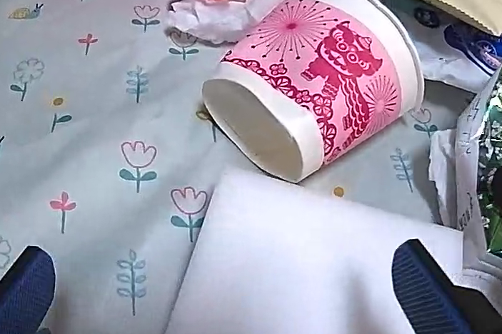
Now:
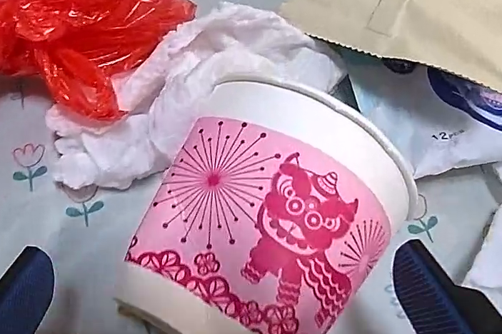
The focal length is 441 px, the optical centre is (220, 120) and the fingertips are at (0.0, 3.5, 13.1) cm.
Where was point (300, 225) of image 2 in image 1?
[343, 57]
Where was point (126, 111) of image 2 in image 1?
out of view
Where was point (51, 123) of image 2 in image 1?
out of view
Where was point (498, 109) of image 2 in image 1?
[488, 62]
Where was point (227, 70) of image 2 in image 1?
out of view
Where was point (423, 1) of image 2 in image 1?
out of view
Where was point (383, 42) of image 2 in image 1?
out of view
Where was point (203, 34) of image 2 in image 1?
out of view
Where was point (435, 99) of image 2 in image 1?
[444, 44]
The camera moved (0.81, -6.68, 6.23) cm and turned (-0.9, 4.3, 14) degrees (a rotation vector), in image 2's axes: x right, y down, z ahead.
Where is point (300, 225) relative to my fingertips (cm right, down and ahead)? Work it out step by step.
Same point in image 1: (343, 57)
Lens distortion: small
With the camera's turn undone = (343, 57) rotated by (0.9, -4.3, -14) degrees = (289, 28)
Parallax in y = 28 − 225 = -197 px
Pixels from centre = 28 − 120 = -92 px
Depth = (focal length × move down − pixels from centre × move ahead) / parallax = (441 × (-6.68) − (-92) × 6.23) / (-197) = (-2945.88 − (-573.16)) / (-197) = -2372.72 / (-197) = 12.0 cm
Right of the camera ≈ 2.3 cm
Down from the camera ≈ 3.0 cm
From the fingertips = (right, down, depth) − fingertips = (2.3, 3.0, 12.0) − (0.0, 3.5, 13.1) = (2.3, -0.5, -1.1) cm
Is that point where the fingertips would close? maybe
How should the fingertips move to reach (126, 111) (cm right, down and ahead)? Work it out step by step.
Same point in image 1: out of view, so can't triangulate
Estimated depth ≈ 16.8 cm
Right of the camera = (x − centre x) × depth / focal length = (126 − 220) × 16.8 / 441 = -3.6 cm
Down from the camera = (y − centre y) × depth / focal length = (111 − 120) × 16.8 / 441 = -0.3 cm
From the fingertips = (right, down, depth) − fingertips = (-3.6, -0.3, 16.8) − (0.0, 3.5, 13.1) = (-3.6, -3.8, 3.7) cm
Is that point where the fingertips would close? no
